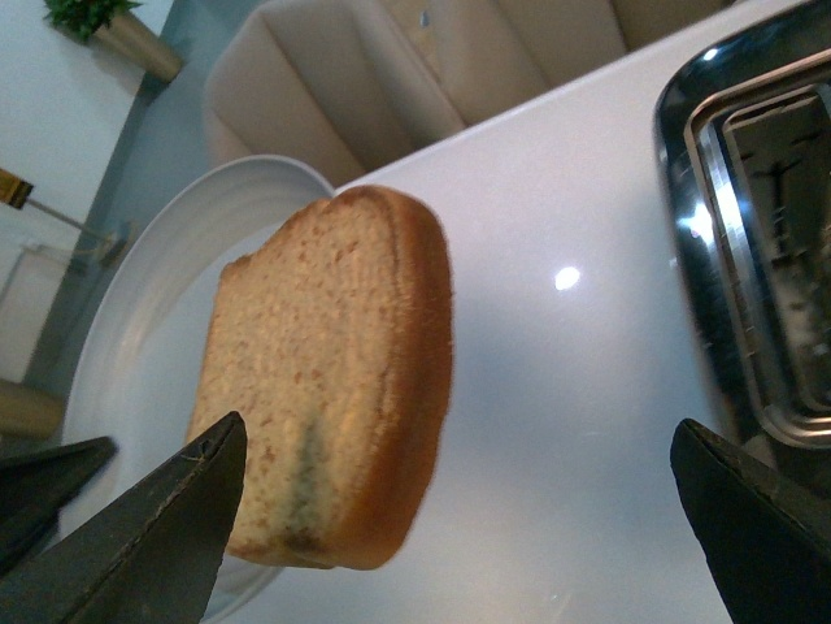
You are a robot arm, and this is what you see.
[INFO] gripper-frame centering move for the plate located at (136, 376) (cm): left by 16.4 / down by 10.2
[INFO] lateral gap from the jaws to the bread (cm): left by 3.1
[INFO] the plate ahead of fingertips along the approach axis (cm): 15.6
